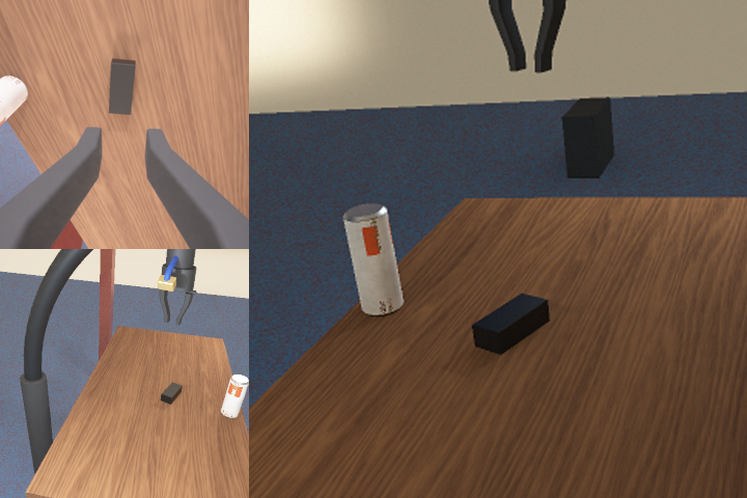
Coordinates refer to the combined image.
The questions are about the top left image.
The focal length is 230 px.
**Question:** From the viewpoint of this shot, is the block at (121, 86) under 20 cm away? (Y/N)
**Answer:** N

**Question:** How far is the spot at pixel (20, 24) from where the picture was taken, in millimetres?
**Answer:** 373

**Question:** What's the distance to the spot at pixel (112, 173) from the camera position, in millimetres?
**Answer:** 518

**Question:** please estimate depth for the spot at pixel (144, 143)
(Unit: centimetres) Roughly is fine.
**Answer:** 48

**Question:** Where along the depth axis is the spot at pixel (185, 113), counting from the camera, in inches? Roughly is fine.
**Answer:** 17

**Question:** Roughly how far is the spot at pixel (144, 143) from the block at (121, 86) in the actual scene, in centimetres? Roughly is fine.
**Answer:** 14

